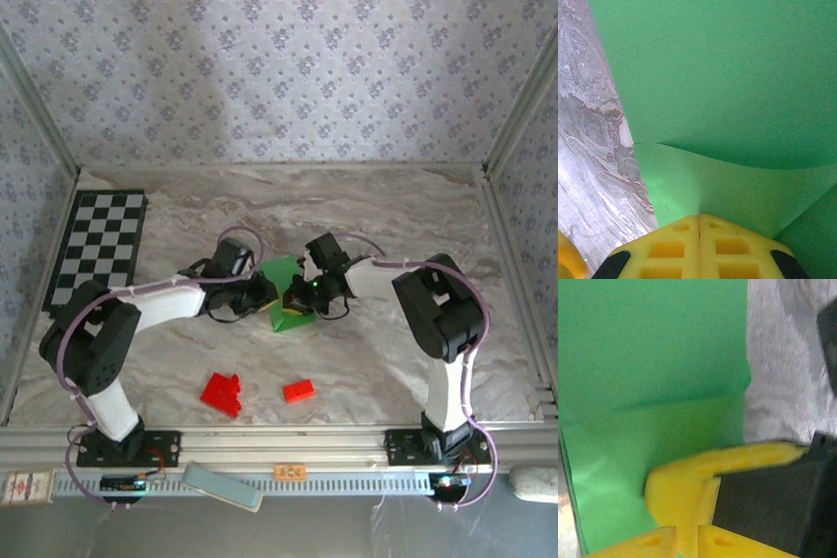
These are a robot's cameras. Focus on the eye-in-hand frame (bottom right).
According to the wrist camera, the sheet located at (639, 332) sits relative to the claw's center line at 5.4 cm up.
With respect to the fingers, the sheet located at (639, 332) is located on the left.
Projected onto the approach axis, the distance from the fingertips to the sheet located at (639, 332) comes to 4.9 cm.
